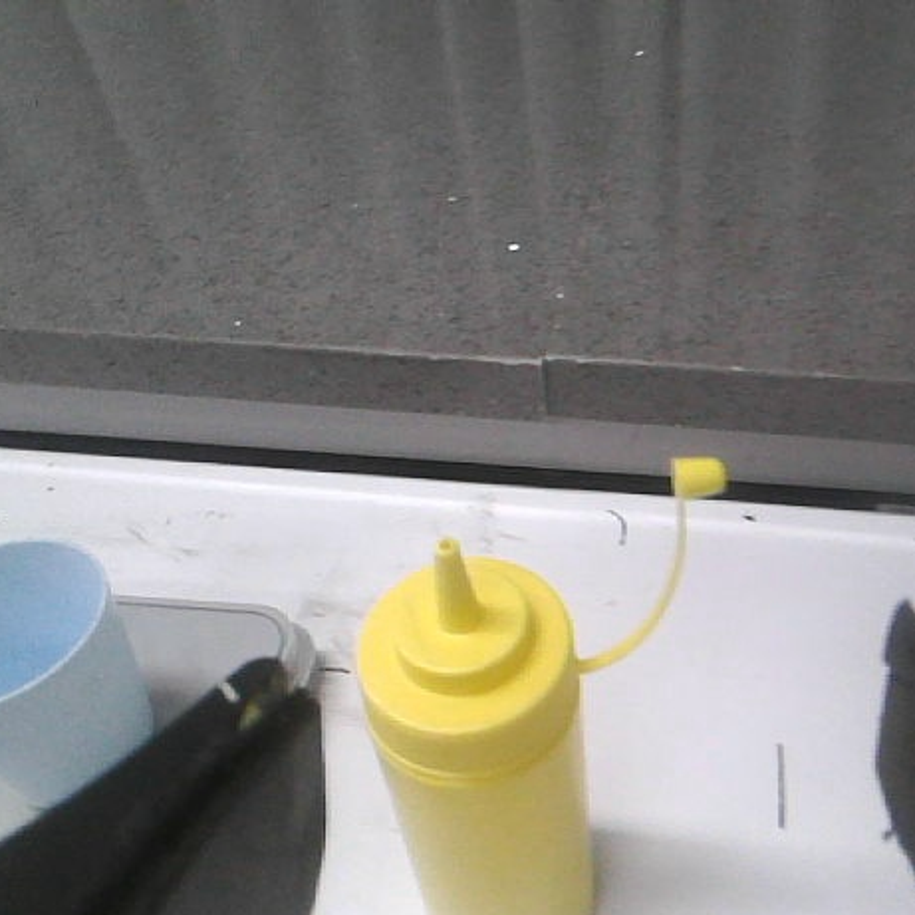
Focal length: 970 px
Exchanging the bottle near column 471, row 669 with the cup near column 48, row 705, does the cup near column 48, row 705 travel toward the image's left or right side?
right

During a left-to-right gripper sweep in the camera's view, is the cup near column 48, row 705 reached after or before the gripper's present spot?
before

